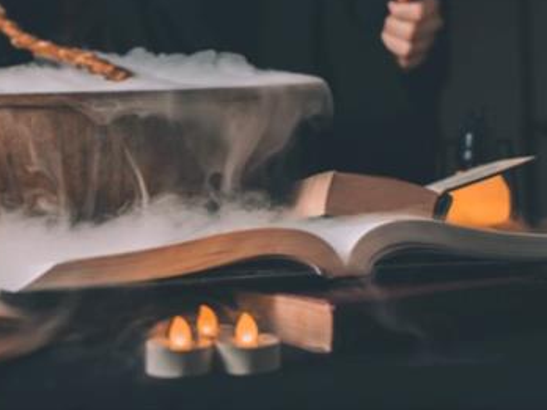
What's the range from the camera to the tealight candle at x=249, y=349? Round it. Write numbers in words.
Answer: One hundred thirty-two centimetres.
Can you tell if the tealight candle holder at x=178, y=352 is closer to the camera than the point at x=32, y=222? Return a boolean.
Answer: True
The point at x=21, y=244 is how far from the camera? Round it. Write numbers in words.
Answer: One hundred fifty-two centimetres.
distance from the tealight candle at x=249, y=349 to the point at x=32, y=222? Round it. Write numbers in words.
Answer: Twenty-eight centimetres.
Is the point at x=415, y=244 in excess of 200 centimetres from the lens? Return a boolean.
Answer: False
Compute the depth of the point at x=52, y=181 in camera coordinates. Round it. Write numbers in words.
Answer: One hundred fifty-five centimetres.
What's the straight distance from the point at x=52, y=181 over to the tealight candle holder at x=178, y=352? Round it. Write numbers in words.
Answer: Twenty-six centimetres.
